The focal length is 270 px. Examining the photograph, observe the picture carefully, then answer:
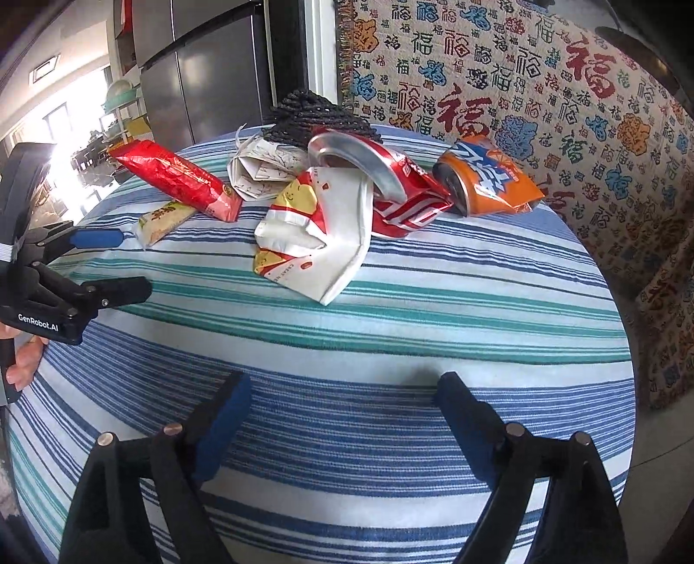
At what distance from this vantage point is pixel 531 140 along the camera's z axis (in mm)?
370

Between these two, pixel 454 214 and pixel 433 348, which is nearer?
pixel 433 348

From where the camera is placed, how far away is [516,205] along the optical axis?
0.17 m

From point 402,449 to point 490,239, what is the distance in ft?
0.55

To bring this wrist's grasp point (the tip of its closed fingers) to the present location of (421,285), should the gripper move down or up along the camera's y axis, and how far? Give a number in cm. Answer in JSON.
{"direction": "up", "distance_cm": 4.5}

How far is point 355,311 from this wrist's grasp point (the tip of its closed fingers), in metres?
0.03

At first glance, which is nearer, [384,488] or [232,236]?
[384,488]

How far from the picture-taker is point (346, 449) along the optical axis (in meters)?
0.10

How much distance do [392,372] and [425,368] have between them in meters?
0.02

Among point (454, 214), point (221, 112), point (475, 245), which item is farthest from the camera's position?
point (221, 112)

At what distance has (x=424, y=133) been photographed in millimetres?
495

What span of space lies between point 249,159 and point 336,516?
0.796 feet

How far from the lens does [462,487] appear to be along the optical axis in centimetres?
8.5

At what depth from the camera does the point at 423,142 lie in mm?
320

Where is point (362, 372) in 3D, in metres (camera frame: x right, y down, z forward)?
(0.010, 0.034, 0.122)

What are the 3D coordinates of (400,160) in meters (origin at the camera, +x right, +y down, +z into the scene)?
(0.029, -0.069, 0.118)

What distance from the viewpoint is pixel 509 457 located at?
0.185 ft

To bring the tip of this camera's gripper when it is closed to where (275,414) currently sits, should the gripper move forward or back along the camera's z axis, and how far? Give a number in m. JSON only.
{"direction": "back", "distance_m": 0.021}

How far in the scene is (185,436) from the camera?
0.06m

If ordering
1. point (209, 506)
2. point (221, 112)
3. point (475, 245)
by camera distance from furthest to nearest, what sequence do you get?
point (221, 112), point (475, 245), point (209, 506)

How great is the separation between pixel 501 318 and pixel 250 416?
0.15 m

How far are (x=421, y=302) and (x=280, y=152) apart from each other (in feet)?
0.58

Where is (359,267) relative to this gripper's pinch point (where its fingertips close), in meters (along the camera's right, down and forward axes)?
(0.010, -0.056, 0.034)

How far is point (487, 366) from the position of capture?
0.12 metres

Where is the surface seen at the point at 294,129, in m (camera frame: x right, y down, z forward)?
(-0.044, -0.156, 0.207)

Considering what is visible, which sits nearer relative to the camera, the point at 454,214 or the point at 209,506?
the point at 209,506

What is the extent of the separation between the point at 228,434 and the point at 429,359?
0.10 meters
